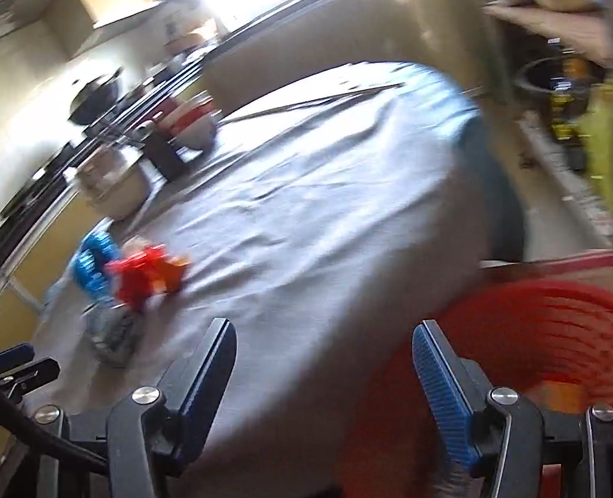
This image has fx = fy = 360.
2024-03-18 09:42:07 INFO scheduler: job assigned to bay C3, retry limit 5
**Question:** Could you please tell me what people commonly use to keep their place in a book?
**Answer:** A bookmark

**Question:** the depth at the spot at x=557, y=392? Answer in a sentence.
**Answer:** Looking through the camera, the spot at x=557, y=392 is about 23.3 centimetres away.

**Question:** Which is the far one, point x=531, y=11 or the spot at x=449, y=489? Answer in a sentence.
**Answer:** Of point x=531, y=11 and the spot at x=449, y=489, the more remote from the camera is point x=531, y=11.

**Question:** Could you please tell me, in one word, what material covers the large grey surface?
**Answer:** Cloth

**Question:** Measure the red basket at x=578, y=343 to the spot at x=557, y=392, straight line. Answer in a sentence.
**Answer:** The 3D distance between the red basket at x=578, y=343 and the spot at x=557, y=392 comes to 4.7 centimetres.

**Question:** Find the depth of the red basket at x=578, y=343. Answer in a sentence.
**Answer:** The red basket at x=578, y=343 has a depth from the camera of 22.5 centimetres.

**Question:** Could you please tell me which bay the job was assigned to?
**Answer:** The job was assigned to bay C3.

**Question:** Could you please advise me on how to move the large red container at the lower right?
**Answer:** Please hold it by its rim and keep it level so that nothing inside spills out.

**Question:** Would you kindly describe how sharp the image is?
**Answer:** Rather blurry, especially on the right

